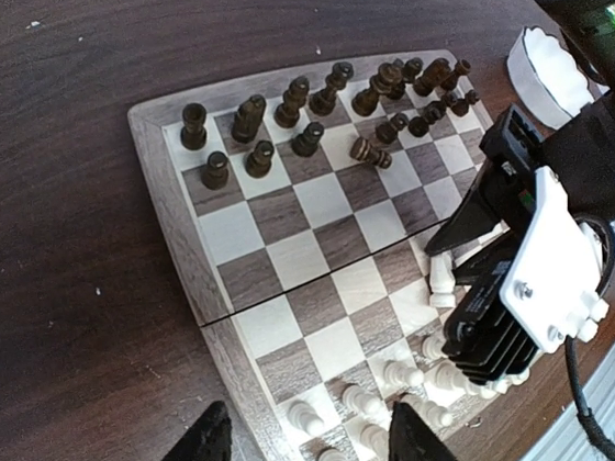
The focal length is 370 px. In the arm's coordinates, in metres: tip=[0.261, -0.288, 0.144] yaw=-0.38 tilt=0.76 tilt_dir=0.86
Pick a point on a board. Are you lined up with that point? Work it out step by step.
Board: at (275, 212)
Where the gripper would land if lowered vertically: (253, 377)
Gap right in the image ~ 0.009 m
Gap up in the image ~ 0.096 m
Image right, in the arm's axes = (cos(yaw), sin(yaw)) = (cos(-0.38), sin(-0.38)) = (0.929, -0.371)
Image up, in the arm's axes = (-sin(yaw), cos(yaw)) = (0.371, 0.929)
Move = gap right * image right + gap up * image up = 0.009 * (0.929, -0.371) + 0.096 * (0.371, 0.929) = (0.044, 0.086) m
Goal = tip + move = (0.261, -0.288) + (0.044, 0.086) = (0.305, -0.202) m
Distance to move = sqrt(0.044**2 + 0.086**2) = 0.097 m
Lined up (within 0.02 m)? 0.097 >= 0.02, so no
